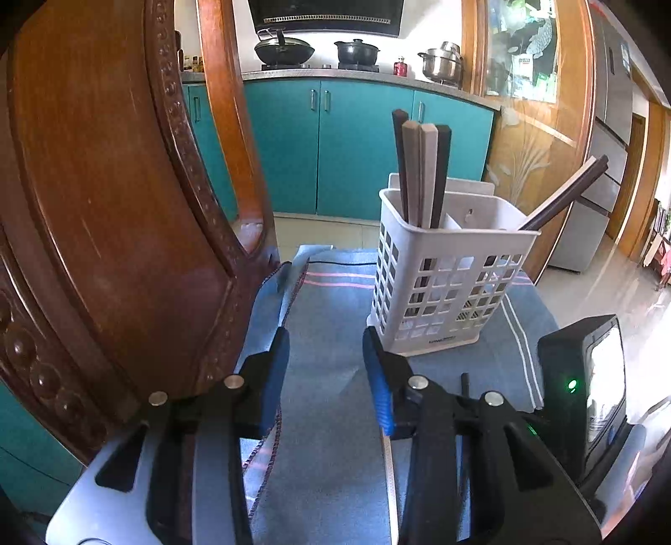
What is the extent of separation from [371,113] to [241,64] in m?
1.000

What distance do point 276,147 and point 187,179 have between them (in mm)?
1139

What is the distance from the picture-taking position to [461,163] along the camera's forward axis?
1.063 m

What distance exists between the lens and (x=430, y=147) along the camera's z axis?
0.111 metres

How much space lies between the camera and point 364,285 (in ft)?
1.064

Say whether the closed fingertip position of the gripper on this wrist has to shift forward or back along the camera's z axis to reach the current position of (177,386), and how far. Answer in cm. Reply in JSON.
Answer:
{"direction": "back", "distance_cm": 1.9}

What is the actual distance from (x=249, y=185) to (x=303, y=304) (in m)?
0.145

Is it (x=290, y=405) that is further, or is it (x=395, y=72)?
(x=395, y=72)

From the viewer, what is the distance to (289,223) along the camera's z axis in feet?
4.302

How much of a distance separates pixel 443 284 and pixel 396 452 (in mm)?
148

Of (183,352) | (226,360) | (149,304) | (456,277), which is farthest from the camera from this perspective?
(456,277)

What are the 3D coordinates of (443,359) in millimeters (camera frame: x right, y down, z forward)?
(130, 97, 247)

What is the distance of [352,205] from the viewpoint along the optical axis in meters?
1.286

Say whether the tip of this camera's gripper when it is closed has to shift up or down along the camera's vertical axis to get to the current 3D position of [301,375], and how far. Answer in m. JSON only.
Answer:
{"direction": "down", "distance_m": 0.063}

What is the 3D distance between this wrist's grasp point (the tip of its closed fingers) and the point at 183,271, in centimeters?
8.9

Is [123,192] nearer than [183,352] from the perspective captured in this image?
Yes

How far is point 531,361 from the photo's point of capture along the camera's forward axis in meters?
0.223

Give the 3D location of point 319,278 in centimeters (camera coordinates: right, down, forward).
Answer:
(-0.6, 1.0, 33.0)

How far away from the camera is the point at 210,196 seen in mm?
161

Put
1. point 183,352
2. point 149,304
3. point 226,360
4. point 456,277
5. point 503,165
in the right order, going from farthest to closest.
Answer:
1. point 503,165
2. point 456,277
3. point 226,360
4. point 183,352
5. point 149,304

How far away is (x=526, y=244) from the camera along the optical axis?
17.4cm

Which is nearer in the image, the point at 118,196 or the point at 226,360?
the point at 118,196

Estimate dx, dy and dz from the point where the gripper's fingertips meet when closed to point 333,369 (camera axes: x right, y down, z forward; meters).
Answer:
(0.009, 0.061, 0.106)

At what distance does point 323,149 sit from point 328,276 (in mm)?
976

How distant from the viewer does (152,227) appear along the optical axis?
0.355ft

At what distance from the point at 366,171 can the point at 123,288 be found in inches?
48.05

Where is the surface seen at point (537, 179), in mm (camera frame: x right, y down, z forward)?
(801, -344, 678)
